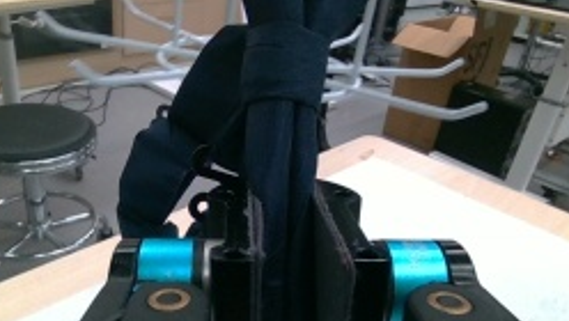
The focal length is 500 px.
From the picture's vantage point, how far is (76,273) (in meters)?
0.41

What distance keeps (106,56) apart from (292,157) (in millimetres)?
2951

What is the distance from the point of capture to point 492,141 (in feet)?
7.13

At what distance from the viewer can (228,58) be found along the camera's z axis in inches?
4.76

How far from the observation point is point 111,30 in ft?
9.05

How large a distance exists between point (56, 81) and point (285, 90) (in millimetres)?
2773

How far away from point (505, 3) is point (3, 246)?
183.8cm

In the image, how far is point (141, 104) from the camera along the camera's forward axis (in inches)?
99.16

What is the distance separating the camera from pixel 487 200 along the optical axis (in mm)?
627

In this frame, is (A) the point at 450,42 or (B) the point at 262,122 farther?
(A) the point at 450,42

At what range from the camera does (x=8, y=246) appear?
1.25 m

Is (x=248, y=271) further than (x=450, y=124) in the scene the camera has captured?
No

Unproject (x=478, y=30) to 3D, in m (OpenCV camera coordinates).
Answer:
(0.807, -0.541, 2.241)

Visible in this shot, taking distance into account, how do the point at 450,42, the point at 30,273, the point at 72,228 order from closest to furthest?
the point at 30,273, the point at 72,228, the point at 450,42

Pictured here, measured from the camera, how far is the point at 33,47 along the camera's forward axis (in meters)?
2.43

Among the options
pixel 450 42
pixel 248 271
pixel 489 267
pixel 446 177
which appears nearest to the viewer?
pixel 248 271

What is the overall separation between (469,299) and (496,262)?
1.513 ft

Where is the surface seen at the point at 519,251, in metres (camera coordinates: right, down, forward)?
(0.232, 0.091, 0.515)

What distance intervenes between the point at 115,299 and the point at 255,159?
34 mm

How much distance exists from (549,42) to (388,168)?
3838 mm

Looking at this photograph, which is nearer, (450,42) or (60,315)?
(60,315)

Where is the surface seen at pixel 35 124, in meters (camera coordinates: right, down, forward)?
(-0.588, -0.085, 1.130)

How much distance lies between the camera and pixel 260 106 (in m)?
0.09
